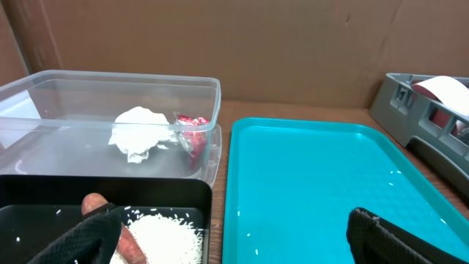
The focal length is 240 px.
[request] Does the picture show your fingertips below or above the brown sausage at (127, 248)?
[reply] above
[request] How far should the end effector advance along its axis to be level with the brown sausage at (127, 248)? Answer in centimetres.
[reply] ~8.6 cm
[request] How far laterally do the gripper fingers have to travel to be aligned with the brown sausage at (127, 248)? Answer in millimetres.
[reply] left by 105 mm
